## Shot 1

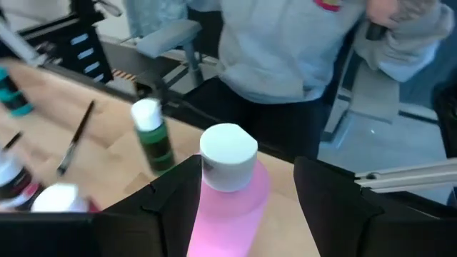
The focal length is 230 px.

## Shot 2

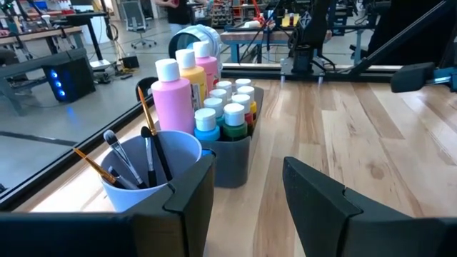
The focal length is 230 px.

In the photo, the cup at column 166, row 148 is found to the left of the gripper.
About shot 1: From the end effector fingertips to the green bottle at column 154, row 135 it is 16.1 cm.
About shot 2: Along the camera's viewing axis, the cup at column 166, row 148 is 21.0 cm out.
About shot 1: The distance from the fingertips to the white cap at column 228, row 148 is 1.5 cm.
